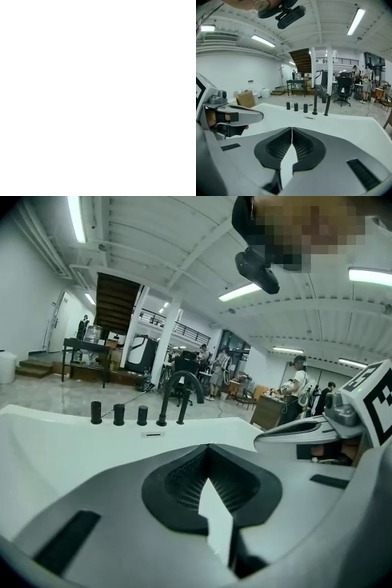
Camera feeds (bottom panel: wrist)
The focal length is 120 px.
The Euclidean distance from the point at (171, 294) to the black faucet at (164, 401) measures 315cm.
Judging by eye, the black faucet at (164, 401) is 53cm from the camera.
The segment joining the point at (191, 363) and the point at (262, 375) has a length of 370cm.
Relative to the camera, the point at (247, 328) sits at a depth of 356cm.
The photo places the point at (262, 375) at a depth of 444cm.
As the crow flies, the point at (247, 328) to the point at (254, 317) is 87cm.
